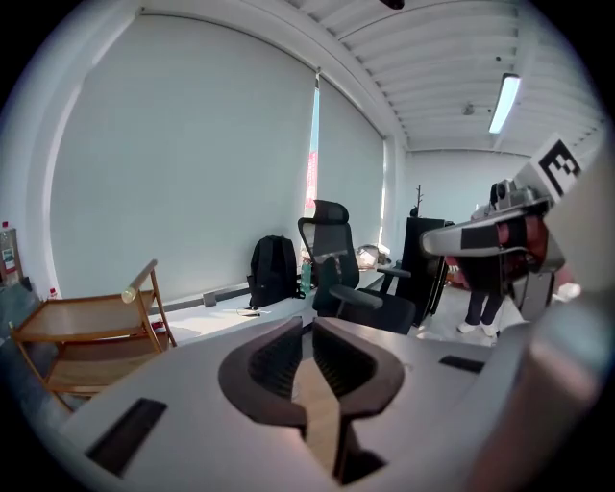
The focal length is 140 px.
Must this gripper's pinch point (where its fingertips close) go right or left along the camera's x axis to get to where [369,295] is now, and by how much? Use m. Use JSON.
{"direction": "right", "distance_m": 0.257}

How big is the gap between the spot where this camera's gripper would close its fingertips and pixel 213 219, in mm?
906

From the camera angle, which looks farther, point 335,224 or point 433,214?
point 433,214

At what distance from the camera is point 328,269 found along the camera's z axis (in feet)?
3.196

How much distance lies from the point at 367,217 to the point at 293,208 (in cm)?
136.9

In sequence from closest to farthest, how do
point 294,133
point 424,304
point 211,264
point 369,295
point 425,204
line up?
point 369,295
point 211,264
point 294,133
point 424,304
point 425,204

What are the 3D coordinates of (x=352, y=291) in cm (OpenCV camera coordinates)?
(19.9, 20.6, 61.9)

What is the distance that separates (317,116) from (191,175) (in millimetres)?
1249

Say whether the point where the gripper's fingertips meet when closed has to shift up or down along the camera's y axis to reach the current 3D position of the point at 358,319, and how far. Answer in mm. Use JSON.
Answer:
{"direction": "down", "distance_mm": 371}

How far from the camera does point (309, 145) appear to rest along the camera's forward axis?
1175mm

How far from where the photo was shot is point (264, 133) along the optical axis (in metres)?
0.877

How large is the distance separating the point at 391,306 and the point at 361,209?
141.6 cm

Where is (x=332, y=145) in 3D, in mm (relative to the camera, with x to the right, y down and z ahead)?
(266, -1060, 1343)

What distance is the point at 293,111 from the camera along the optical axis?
98.4cm

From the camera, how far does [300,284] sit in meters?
1.158

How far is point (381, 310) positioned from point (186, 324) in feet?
3.871

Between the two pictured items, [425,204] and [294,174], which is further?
[425,204]

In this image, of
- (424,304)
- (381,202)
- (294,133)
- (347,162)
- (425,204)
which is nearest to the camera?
(294,133)

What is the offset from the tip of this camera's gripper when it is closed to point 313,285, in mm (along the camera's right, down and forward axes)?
(44, 300, 1137)

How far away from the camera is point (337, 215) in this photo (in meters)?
1.120

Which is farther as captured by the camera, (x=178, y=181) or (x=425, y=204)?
(x=425, y=204)

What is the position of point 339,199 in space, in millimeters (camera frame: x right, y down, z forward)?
(353, -516, 1546)

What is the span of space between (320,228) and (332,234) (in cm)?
12.4

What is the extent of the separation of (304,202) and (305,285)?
28.32 inches

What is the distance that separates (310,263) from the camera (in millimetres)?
1148

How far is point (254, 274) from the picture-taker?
924 millimetres

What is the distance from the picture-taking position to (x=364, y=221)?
204.5 centimetres
